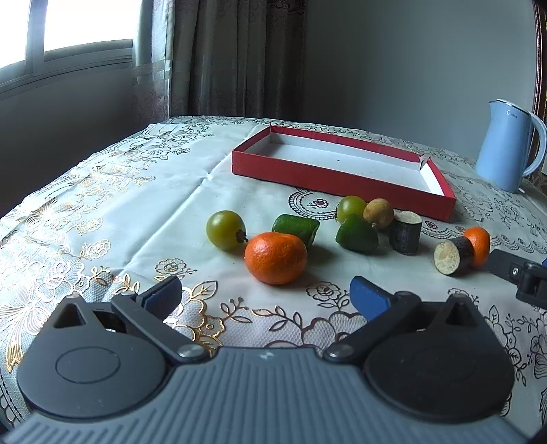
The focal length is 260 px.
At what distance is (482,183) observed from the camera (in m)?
0.435

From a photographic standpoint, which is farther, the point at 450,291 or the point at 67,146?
the point at 67,146

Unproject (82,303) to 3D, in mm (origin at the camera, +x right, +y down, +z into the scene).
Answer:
(-72, 34, 76)

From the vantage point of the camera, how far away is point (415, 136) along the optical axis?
1.043 meters

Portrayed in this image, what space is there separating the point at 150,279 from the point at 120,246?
5.8cm

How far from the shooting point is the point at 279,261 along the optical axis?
16.7cm

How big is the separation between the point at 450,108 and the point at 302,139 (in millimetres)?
955

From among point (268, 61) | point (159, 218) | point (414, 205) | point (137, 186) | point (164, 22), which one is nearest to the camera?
point (159, 218)

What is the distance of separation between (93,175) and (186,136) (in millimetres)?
239

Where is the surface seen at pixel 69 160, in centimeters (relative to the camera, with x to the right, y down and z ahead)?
(-64.4, -18.4, 63.6)

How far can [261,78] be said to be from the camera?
3.197 ft

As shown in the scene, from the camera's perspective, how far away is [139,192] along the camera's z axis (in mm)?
296

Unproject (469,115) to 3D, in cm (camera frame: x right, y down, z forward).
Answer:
(93.4, -46.3, 82.2)

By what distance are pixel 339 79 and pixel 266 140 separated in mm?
975

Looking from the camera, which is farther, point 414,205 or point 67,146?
point 67,146

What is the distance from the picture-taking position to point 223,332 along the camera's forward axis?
0.144 m

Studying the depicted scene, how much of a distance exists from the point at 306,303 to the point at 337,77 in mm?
1314

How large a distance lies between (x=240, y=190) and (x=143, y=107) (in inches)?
25.61

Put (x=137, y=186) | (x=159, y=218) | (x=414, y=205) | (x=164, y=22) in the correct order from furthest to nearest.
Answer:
(x=164, y=22) > (x=137, y=186) > (x=414, y=205) > (x=159, y=218)

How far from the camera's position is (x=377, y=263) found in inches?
8.33

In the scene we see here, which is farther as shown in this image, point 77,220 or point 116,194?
point 116,194

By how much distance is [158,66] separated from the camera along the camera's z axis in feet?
2.135

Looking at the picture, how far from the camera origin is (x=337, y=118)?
125.5cm
